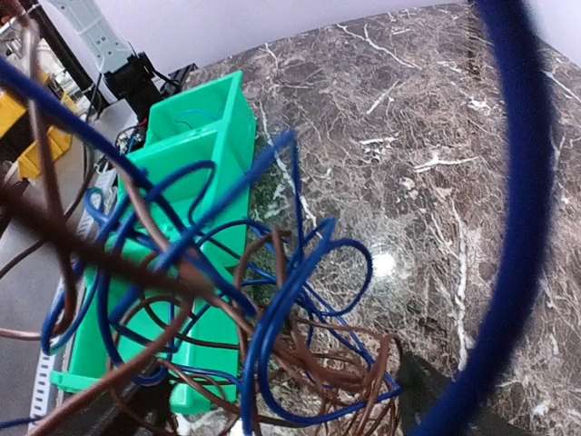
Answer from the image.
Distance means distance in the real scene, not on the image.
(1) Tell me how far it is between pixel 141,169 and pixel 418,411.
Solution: about 32.5 cm
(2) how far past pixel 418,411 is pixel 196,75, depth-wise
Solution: about 55.7 cm
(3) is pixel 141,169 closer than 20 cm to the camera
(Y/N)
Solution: N
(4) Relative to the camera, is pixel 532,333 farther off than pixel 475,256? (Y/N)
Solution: N
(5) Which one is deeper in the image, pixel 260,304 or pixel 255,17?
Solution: pixel 255,17
